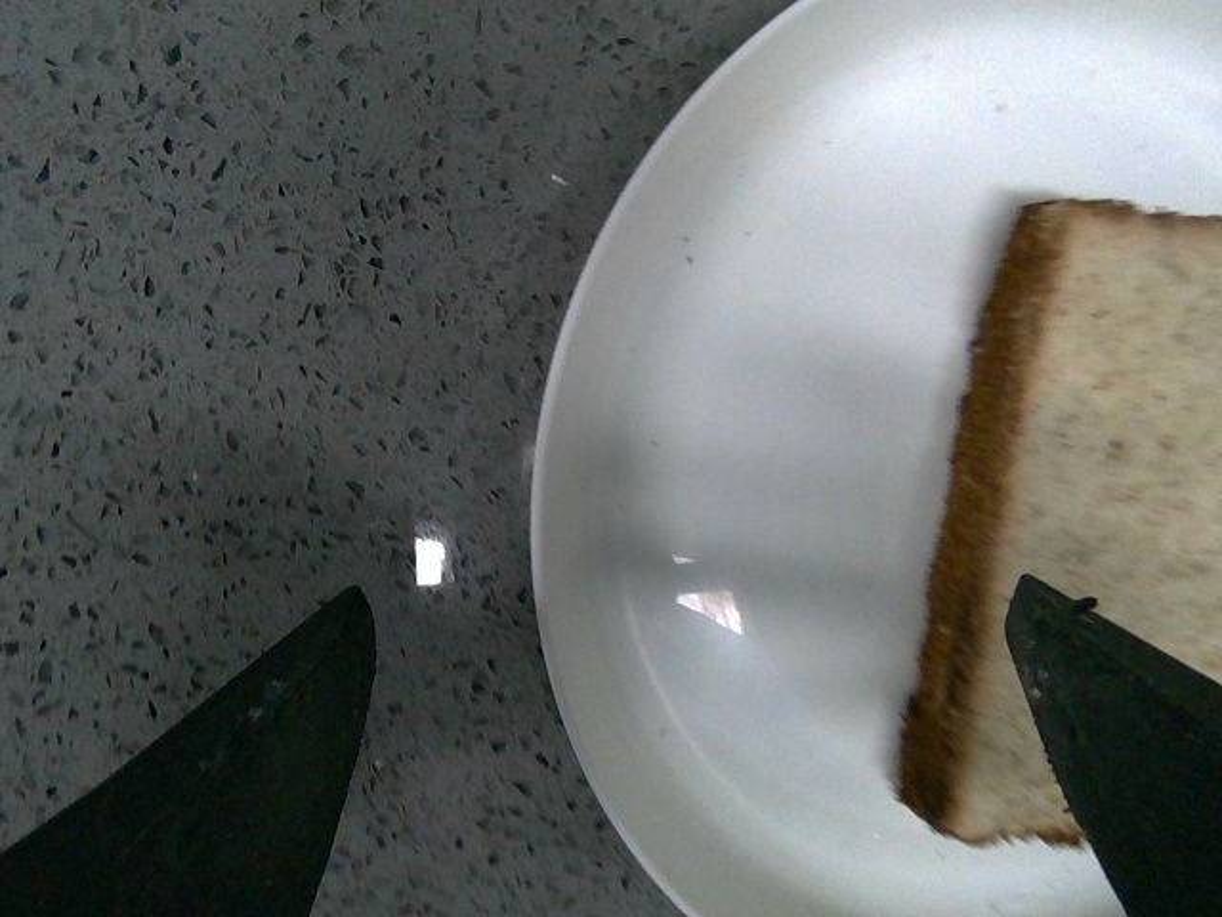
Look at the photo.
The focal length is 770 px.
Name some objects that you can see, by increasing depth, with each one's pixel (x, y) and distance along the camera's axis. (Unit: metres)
- bread slice: [1087, 455], 0.120 m
- white plate: [758, 375], 0.128 m

